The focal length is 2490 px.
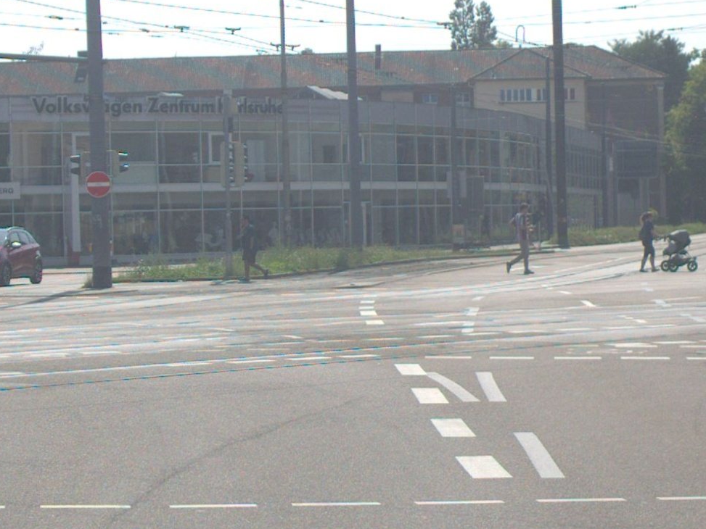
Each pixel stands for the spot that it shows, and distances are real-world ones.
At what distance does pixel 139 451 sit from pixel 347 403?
14.5 feet

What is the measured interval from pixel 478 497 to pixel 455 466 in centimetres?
188

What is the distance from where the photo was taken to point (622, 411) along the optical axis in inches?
810

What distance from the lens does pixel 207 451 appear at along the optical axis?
1743 cm

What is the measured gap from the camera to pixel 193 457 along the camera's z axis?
55.4 ft

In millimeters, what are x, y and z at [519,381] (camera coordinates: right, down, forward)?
(1570, 1096, 23522)

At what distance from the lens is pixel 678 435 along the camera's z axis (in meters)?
18.5

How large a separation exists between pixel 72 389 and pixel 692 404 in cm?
564

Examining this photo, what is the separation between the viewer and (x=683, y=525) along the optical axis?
1326 centimetres

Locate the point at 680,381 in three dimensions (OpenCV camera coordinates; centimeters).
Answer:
(308, 110, 2352)

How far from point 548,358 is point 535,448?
9.16 meters

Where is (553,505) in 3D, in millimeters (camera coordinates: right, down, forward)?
(1138, 1356, 14132)

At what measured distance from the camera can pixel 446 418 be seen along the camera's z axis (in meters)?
20.0

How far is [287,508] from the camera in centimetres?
1387

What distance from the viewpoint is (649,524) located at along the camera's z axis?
1328 cm

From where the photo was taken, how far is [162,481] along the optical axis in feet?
50.4

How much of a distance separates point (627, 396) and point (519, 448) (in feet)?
15.3
